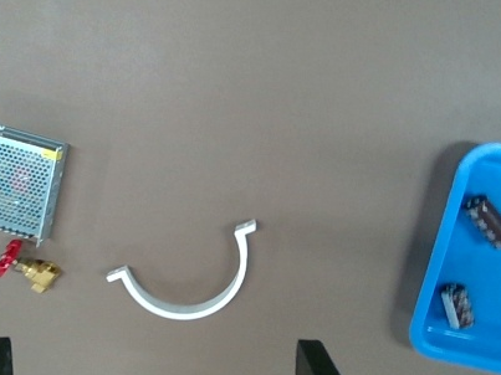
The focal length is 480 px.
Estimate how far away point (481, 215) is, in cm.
53.2
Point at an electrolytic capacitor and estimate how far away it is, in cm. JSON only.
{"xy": [480, 209], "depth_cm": 53.1}
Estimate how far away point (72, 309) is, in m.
0.647
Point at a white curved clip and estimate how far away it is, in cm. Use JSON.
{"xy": [168, 309], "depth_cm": 61.5}
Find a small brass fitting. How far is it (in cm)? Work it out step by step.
Location: (40, 271)
Opposite edges: (26, 258), (51, 284)
Size in pixels = sqrt((51 - 26)^2 + (284 - 258)^2) = 36 px
Actual size: about 4.8 cm
Distance = focal length * actual size / size in pixels = 480 * 4.8 / 36 = 64.0 cm
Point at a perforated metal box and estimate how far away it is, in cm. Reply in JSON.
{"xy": [19, 169], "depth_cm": 58.2}
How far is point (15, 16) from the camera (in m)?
0.583
